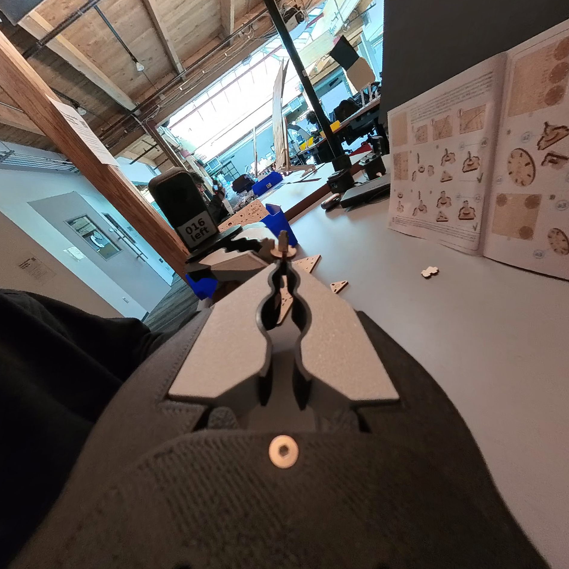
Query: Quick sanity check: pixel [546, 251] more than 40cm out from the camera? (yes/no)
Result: No.
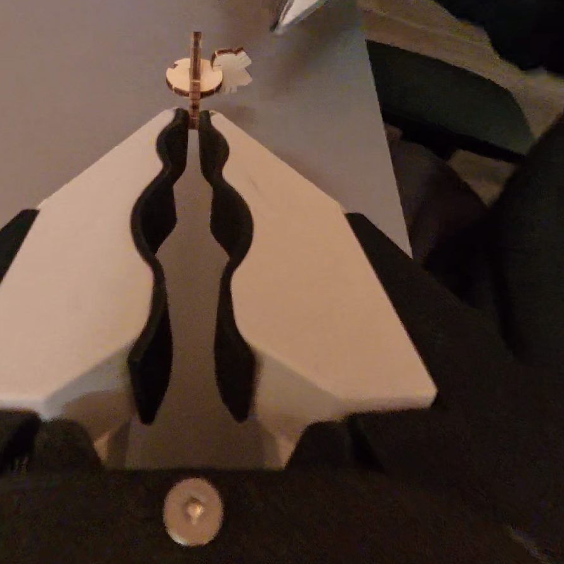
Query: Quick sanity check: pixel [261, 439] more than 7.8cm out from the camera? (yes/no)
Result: Yes.
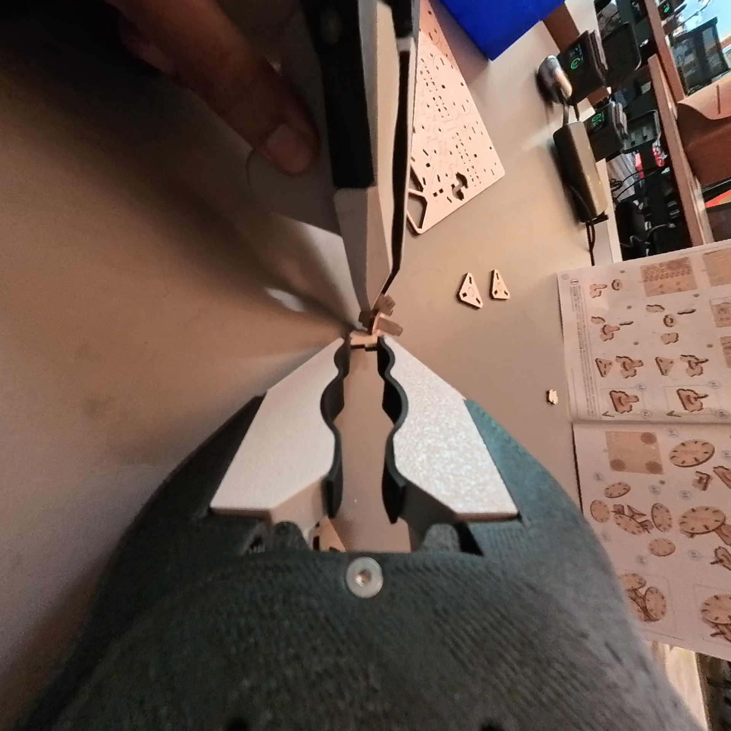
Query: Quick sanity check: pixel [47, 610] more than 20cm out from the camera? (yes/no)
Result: No.
